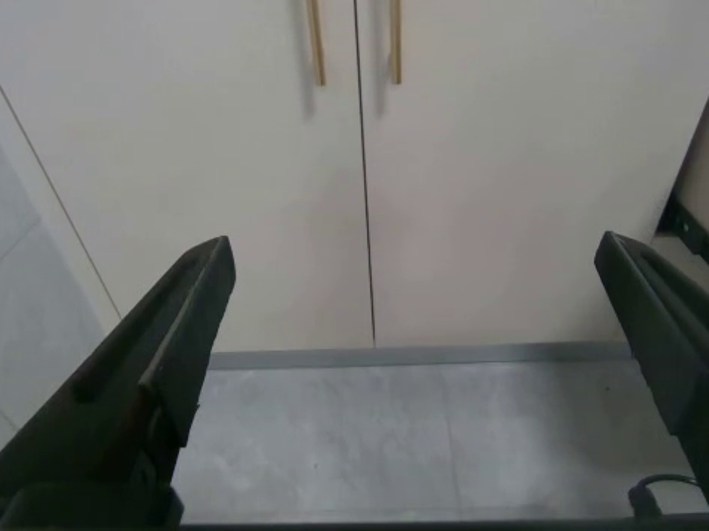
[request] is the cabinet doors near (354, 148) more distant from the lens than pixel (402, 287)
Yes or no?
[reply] No
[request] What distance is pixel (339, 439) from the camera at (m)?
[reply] 0.812 meters or so.
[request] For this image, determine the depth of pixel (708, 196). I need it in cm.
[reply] Close to 54.4 centimeters.
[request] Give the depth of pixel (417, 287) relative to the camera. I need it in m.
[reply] Its depth is about 0.706 meters.
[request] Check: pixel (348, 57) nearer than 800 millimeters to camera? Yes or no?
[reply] Yes
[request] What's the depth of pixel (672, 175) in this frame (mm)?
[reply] The depth is 575 millimeters.
